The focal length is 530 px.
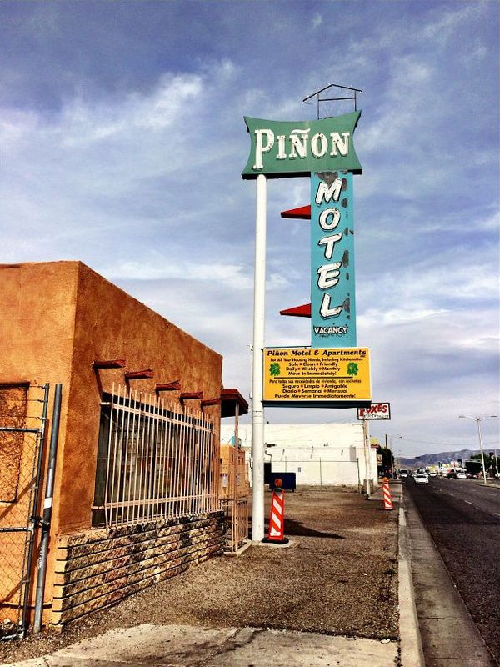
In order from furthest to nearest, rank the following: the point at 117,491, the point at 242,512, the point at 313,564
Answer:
the point at 242,512 → the point at 313,564 → the point at 117,491

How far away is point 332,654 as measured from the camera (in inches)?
207

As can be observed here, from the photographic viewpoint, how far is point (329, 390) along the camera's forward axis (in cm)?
1298

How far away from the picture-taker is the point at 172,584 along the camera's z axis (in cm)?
805

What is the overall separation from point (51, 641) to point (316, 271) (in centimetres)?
1023

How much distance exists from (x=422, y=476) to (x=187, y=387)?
62596 millimetres

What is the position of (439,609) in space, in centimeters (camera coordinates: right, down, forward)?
(272, 396, 754)

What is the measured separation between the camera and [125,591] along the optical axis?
279 inches

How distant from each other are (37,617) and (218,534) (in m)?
5.41

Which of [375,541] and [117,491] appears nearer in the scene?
[117,491]

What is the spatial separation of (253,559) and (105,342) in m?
5.78

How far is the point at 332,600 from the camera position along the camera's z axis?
7.37 metres

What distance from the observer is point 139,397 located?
8.09 metres

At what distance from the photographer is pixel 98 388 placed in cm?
702

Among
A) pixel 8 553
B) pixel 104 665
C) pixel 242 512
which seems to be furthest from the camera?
pixel 242 512

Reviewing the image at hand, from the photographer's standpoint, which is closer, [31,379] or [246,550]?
[31,379]

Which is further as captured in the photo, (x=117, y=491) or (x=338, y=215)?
(x=338, y=215)

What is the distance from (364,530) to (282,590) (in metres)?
8.19

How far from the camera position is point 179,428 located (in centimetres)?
941

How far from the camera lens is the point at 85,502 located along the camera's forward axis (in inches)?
260

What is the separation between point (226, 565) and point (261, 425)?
4.01 meters

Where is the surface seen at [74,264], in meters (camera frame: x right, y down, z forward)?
(-2.22, -0.87, 6.67)

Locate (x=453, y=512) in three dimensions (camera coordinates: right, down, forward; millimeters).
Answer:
(9063, 7951, 23406)
